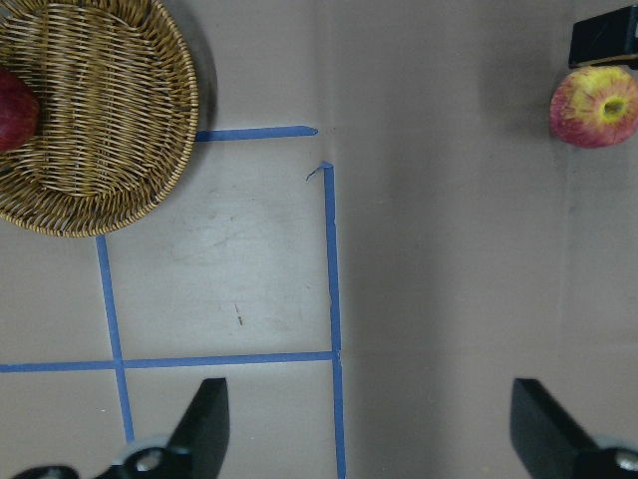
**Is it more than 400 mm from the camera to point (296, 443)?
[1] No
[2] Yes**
[2] Yes

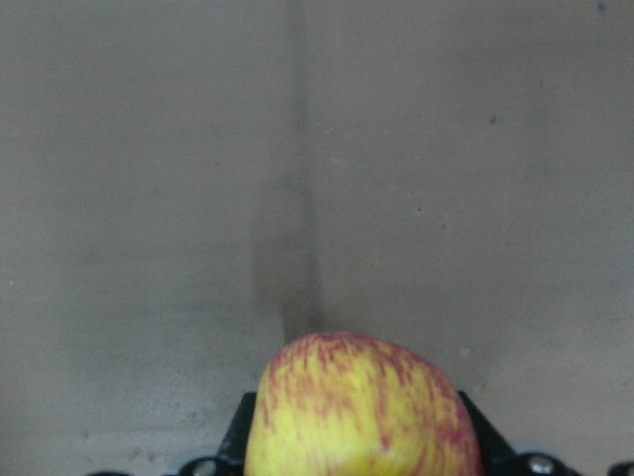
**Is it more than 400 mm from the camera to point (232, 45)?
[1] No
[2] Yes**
[1] No

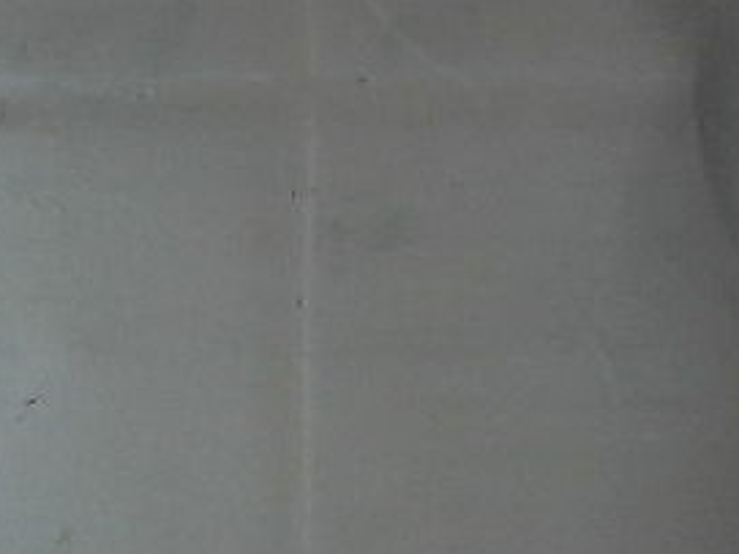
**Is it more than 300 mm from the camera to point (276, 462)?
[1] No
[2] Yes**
[2] Yes

